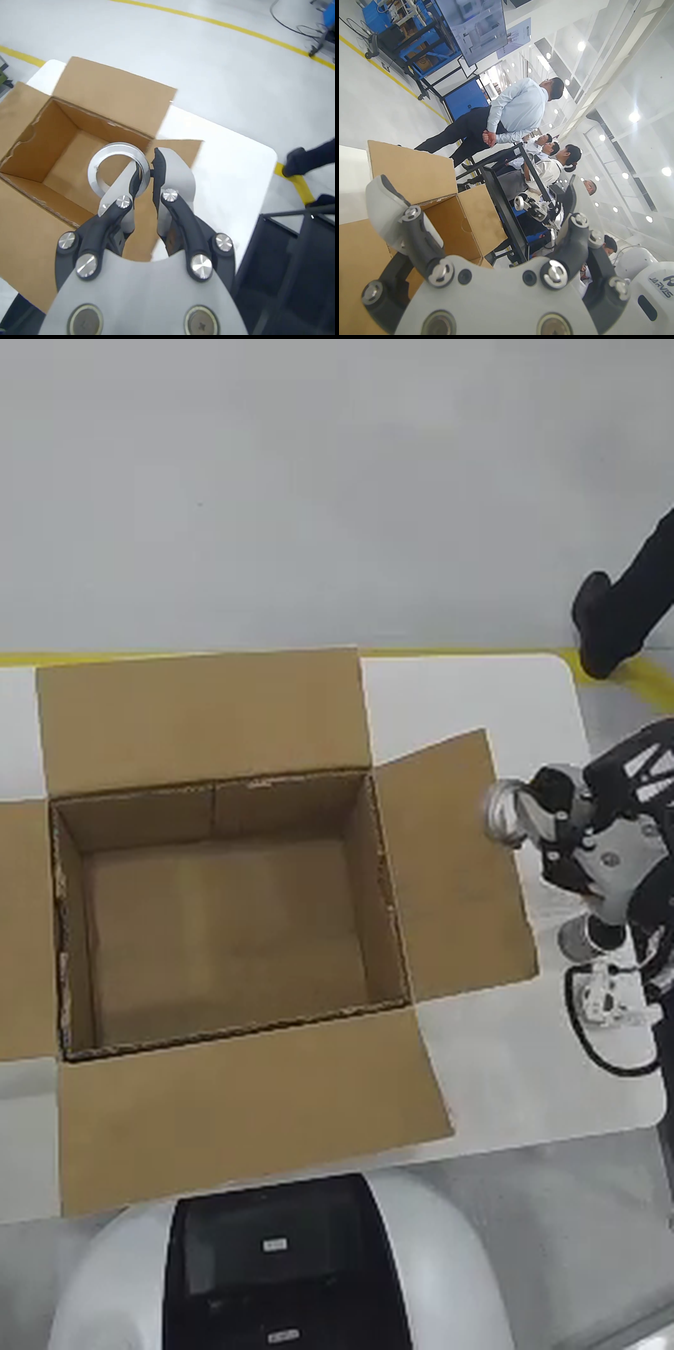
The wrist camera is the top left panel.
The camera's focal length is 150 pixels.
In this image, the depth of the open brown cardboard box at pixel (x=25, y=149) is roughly 330 millimeters.
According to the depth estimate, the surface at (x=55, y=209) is 288 millimeters from the camera.
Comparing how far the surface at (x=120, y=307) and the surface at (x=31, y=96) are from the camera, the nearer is the surface at (x=120, y=307).
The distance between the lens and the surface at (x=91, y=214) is 401 millimeters.
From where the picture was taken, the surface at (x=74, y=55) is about 1370 millimeters away.
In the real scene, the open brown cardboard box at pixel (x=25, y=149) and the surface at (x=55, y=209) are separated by 187 millimeters, point to point.
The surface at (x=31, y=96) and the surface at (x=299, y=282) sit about 1087 millimeters from each other.
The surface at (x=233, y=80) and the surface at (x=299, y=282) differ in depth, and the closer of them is the surface at (x=299, y=282).
